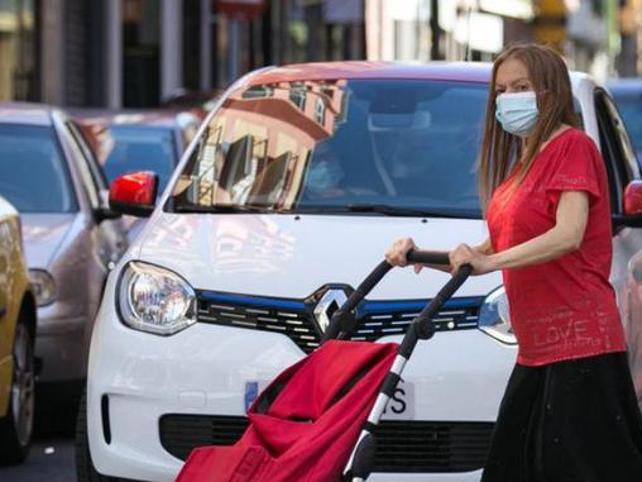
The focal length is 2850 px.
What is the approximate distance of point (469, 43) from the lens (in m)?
29.0

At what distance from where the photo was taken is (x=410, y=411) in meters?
8.67

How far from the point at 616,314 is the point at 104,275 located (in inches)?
271

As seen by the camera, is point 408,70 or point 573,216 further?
point 408,70

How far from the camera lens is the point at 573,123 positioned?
702cm

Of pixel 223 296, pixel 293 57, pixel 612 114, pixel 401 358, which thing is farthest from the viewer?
pixel 293 57

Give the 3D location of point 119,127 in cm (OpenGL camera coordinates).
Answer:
(-121, 69, -1725)

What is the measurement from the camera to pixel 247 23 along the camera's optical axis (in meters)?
43.4

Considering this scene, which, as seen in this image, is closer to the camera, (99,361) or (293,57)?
(99,361)

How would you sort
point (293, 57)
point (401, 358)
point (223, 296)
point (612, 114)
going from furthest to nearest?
1. point (293, 57)
2. point (612, 114)
3. point (223, 296)
4. point (401, 358)

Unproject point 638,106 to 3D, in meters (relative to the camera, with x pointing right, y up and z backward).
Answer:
(3.32, 1.40, -29.62)

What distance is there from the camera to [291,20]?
157 ft

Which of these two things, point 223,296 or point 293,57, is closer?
point 223,296

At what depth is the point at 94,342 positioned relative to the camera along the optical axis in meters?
9.05

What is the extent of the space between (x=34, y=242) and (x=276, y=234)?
14.7ft

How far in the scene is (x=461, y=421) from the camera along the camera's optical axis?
28.4 ft

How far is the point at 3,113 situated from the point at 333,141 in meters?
5.23

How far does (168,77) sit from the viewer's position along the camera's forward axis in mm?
38917

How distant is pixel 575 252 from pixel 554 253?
137 mm

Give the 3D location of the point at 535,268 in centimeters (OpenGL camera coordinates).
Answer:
(53, -7, -698)

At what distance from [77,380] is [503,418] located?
20.8ft

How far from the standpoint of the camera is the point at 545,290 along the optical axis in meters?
7.00

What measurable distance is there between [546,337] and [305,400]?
64cm
